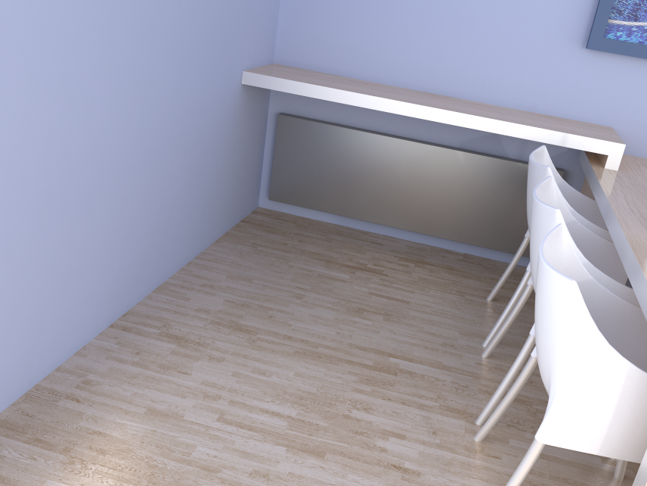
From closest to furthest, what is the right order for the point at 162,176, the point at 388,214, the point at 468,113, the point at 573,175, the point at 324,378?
the point at 324,378 → the point at 162,176 → the point at 468,113 → the point at 573,175 → the point at 388,214

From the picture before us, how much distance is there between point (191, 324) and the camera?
265 cm

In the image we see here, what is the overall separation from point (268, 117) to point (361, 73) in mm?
595

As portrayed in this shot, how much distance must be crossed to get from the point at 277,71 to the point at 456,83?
94cm

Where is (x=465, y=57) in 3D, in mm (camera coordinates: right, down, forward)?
(732, -958, 3451)

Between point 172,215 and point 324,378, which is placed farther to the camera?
point 172,215

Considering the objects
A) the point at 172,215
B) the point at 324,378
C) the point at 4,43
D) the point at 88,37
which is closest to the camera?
the point at 4,43

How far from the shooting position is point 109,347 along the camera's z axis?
2.43m

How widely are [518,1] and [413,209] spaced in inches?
46.5

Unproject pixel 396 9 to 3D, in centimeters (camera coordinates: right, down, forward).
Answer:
(38, -120, 346)

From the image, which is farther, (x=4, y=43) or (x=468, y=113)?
(x=468, y=113)

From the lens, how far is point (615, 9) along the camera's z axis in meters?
3.14

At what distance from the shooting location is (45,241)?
80.8 inches

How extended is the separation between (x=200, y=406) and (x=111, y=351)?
1.46 feet

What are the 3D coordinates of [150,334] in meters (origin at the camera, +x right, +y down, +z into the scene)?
(-0.65, 0.34, 2.54)

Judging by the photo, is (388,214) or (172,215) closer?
(172,215)

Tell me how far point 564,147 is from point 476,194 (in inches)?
20.2

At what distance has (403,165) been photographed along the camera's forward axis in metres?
3.64

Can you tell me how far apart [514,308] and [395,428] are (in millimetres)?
740

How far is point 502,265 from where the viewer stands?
3.70 meters

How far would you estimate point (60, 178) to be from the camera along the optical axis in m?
2.05

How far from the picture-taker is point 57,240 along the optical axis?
2113 mm

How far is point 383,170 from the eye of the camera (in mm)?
3679
